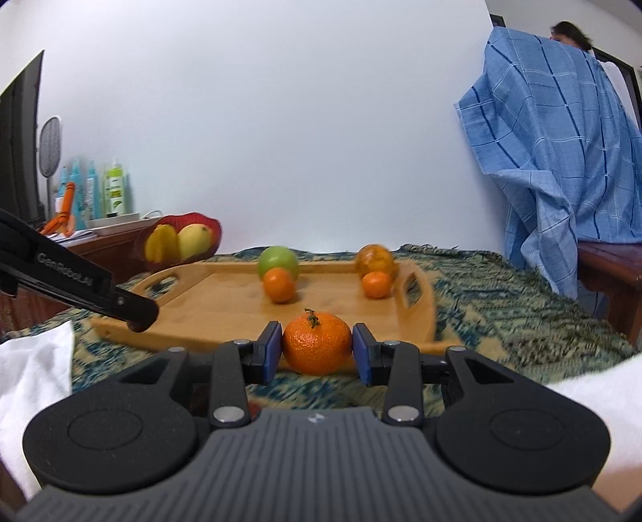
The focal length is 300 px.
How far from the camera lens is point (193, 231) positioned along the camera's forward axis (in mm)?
608

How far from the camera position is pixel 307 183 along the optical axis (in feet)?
2.623

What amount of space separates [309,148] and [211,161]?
30.0 cm

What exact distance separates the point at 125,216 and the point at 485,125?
3.208 ft

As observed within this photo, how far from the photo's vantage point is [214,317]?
12.96 inches

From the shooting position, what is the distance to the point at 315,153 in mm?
780

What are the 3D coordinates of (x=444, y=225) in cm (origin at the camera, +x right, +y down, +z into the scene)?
(34.5, -8.5, 76.5)

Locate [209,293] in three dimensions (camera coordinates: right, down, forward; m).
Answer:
(-0.156, 0.053, 0.408)

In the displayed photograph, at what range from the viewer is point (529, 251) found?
57.7 cm

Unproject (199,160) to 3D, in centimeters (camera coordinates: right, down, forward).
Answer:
(-36.3, -29.2, 83.2)

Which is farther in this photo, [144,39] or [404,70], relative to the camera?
[144,39]

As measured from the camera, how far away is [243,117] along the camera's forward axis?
0.785 metres

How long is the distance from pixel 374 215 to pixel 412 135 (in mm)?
246

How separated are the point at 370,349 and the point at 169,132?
98.2cm

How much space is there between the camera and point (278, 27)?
70.8 centimetres

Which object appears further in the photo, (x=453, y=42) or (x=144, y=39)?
(x=144, y=39)

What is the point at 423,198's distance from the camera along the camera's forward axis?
0.761m

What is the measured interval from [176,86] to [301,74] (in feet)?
1.392

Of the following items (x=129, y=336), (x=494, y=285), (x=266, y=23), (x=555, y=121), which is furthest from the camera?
(x=266, y=23)

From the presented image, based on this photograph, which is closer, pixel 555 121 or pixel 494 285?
pixel 494 285

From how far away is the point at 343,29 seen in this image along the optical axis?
0.684m

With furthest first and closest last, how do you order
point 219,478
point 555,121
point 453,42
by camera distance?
point 453,42 → point 555,121 → point 219,478

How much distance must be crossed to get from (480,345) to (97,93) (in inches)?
55.63
